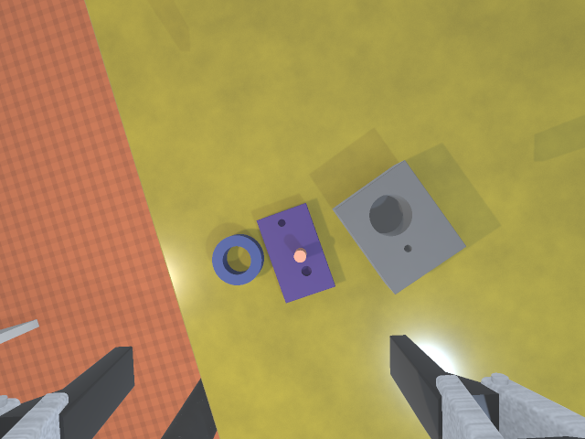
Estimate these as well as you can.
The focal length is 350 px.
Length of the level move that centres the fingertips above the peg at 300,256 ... 1.3 cm
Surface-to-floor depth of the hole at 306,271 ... 0.9 cm
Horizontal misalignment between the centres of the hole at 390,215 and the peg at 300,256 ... 10.0 cm
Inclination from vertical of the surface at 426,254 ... 90 deg
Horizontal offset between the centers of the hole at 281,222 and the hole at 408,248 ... 13.1 cm
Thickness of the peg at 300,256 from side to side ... 1.3 cm
